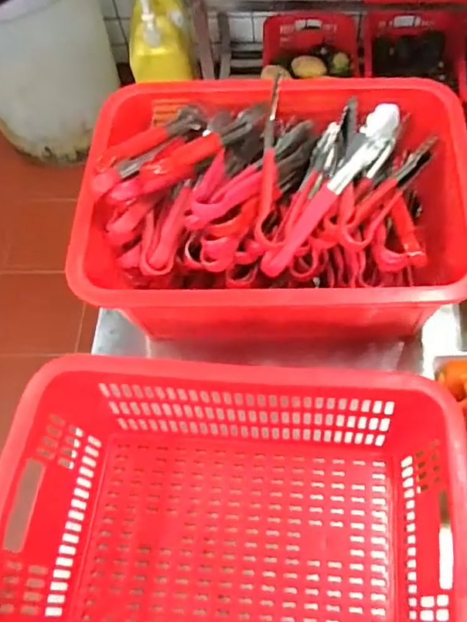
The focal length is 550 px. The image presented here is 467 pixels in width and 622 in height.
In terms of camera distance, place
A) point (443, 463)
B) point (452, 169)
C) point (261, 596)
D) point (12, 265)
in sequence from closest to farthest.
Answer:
point (443, 463), point (261, 596), point (452, 169), point (12, 265)

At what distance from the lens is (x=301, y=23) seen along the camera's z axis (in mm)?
1922

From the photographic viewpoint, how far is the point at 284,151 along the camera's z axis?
0.712 m

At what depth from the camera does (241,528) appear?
638mm

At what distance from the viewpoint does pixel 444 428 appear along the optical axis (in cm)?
52.5

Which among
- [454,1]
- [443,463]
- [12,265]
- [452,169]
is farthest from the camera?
[12,265]

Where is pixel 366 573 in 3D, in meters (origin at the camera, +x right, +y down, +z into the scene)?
(0.154, 0.305, 0.596)

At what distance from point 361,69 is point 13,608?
1747mm

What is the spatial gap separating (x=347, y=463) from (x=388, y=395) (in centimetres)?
13.1

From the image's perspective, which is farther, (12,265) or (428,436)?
(12,265)

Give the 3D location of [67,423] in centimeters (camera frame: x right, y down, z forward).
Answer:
(-19.3, 13.4, 65.7)

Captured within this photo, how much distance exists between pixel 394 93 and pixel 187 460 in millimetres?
560

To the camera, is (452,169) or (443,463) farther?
(452,169)

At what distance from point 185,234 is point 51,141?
133.3 cm

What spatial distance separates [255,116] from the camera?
2.333 ft

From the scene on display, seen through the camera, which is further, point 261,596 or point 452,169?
point 452,169

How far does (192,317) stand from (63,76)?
1.350 meters

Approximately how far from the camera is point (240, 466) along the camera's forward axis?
26.58 inches

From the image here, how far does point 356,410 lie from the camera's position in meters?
0.599

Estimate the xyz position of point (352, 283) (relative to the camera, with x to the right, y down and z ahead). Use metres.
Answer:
(0.145, -0.031, 0.656)

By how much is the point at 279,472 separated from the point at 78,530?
9.67 inches

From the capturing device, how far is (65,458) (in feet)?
2.102

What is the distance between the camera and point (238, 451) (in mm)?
681
